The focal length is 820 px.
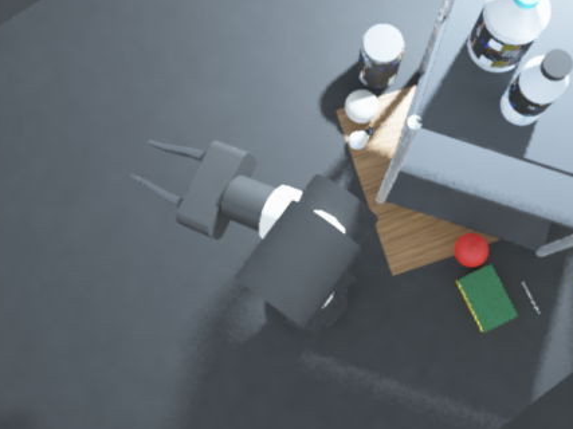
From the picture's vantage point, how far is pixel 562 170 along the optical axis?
0.946 meters

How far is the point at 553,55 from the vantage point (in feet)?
2.635

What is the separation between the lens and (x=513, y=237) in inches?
58.37

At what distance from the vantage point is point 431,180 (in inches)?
48.24

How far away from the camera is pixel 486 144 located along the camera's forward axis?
95.0 centimetres

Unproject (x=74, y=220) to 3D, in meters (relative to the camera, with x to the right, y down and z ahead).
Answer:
(-0.390, 0.010, 1.537)

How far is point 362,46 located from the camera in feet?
4.622

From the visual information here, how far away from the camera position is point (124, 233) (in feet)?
5.017

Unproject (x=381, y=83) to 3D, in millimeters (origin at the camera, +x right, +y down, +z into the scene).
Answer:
(178, -244, 1513)

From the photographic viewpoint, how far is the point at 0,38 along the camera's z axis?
1.594 m

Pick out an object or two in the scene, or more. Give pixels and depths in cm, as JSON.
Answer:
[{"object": "bottle", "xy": [537, 87], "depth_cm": 83.4}, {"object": "sponge", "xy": [486, 298], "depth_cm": 145.9}]
